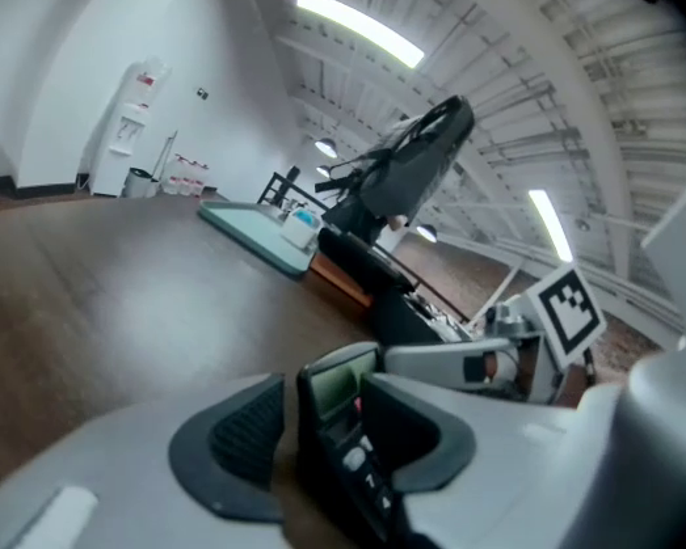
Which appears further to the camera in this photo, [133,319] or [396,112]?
[396,112]

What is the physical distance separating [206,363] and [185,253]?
0.479 ft

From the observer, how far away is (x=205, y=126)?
195.0 centimetres

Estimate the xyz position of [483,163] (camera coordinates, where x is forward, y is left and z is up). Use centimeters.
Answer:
(242.1, -210.8, 162.5)

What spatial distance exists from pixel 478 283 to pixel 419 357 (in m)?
4.61

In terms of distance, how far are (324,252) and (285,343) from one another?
10.19 inches

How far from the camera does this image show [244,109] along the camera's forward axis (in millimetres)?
2405

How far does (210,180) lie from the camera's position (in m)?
2.87

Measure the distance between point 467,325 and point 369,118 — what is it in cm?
445.4

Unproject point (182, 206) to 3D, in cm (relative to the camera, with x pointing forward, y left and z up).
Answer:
(26.7, 27.6, 12.3)

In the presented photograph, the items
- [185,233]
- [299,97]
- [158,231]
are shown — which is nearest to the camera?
[158,231]

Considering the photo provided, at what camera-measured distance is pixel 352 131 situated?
3.67 m

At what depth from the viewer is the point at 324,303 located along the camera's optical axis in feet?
1.12

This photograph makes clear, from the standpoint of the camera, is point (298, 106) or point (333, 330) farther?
point (298, 106)

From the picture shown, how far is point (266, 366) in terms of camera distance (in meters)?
0.15

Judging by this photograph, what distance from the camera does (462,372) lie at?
4.78 inches

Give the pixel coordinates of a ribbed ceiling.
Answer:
(512,94)

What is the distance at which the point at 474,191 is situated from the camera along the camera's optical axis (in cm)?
323.0
